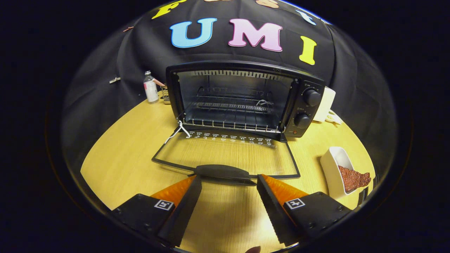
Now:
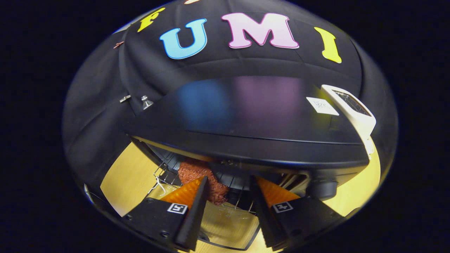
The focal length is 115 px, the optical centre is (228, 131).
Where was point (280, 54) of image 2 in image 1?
[265, 55]
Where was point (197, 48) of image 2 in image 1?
[201, 41]
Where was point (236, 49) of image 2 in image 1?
[232, 47]
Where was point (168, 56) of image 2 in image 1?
[172, 44]
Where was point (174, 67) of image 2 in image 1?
[175, 54]
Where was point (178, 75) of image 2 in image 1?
[176, 61]
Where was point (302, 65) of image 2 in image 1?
[281, 65]
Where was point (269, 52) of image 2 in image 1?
[258, 52]
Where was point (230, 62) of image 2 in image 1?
[225, 56]
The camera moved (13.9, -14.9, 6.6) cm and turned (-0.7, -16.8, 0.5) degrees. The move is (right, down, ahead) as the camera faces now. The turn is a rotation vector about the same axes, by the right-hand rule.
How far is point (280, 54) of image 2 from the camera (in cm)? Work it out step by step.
Match in image 1: (265, 55)
Lens distortion: too large to triangulate
Depth: about 40.2 cm
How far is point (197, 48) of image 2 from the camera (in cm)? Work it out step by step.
Match in image 1: (201, 41)
Lens distortion: too large to triangulate
Depth: about 46.5 cm
